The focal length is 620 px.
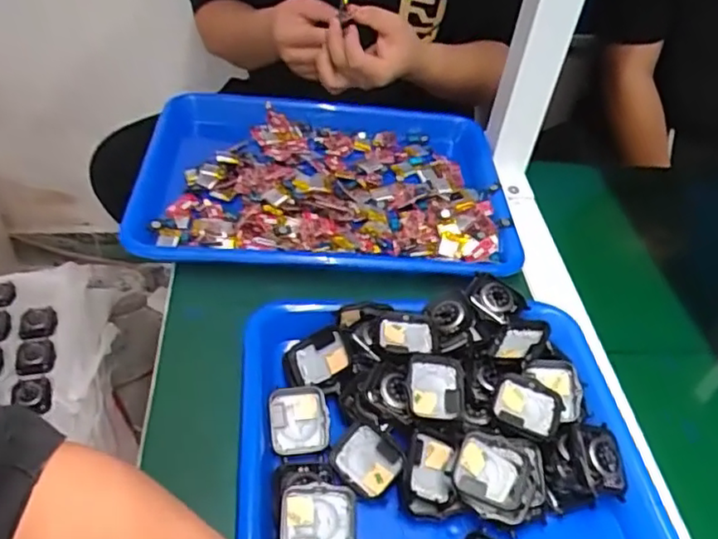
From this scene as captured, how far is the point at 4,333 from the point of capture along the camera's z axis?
2.284 feet

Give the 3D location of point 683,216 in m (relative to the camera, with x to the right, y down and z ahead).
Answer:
(0.603, -0.098, 1.161)

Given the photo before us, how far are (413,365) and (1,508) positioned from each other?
0.790 ft

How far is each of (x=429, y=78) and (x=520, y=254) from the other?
12.71 inches

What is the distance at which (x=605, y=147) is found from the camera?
1098 mm

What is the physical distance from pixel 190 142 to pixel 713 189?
924mm

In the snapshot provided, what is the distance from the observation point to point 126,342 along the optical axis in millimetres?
1280

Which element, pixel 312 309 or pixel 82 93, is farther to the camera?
pixel 82 93

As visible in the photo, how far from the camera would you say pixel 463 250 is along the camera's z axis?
0.539m

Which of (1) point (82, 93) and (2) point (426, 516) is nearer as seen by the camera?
(2) point (426, 516)

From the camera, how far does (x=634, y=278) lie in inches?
49.51

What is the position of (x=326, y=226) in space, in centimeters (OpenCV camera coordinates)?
(-2.9, -3.7, 54.4)

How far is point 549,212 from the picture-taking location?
1171 millimetres

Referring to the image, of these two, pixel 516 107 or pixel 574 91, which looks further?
pixel 574 91

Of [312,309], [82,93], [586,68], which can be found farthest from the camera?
[82,93]

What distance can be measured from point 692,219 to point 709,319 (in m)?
0.289

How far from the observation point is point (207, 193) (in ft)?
1.863

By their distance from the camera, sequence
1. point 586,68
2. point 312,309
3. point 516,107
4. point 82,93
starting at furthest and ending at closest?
1. point 82,93
2. point 586,68
3. point 516,107
4. point 312,309

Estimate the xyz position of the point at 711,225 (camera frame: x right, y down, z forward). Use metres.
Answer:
(0.654, -0.082, 1.159)

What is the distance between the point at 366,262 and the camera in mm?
507

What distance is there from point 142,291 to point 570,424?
1.272m

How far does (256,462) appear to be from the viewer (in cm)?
39.0

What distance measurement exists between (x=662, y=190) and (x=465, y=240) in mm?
759
